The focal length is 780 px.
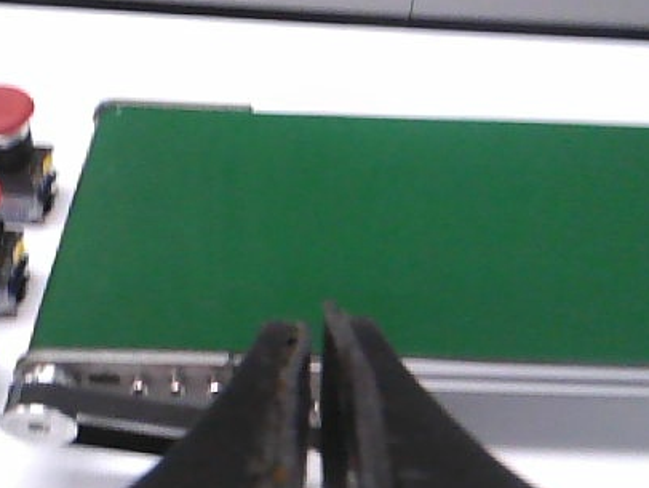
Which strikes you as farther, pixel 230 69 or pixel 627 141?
pixel 230 69

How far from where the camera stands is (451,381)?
1.030 feet

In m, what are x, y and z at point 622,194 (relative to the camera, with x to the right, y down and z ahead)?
(0.141, -0.024, 0.375)

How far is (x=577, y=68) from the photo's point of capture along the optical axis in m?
0.558

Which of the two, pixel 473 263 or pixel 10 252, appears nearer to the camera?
pixel 473 263

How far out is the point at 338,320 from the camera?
118 millimetres

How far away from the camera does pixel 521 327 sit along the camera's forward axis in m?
0.319

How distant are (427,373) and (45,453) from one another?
167mm

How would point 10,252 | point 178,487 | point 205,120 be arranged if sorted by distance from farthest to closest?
1. point 205,120
2. point 10,252
3. point 178,487

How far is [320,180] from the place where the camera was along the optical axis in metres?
0.369

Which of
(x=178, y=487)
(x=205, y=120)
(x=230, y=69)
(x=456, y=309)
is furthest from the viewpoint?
(x=230, y=69)

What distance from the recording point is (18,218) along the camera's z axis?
42.1 centimetres

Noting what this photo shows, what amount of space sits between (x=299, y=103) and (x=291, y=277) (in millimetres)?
209

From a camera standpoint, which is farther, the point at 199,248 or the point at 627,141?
the point at 627,141

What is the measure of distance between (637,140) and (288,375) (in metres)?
0.354

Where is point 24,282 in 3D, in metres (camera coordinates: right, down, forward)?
(-0.148, 0.019, 0.388)

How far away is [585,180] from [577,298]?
7.5 cm

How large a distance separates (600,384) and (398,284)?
8.7 centimetres

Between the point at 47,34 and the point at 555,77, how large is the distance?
0.359 m

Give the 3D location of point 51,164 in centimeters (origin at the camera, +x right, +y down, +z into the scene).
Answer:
(-14.7, -4.3, 41.9)

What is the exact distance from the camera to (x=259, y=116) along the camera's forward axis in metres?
0.395

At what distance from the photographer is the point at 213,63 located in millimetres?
531

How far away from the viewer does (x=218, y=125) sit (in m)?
0.388
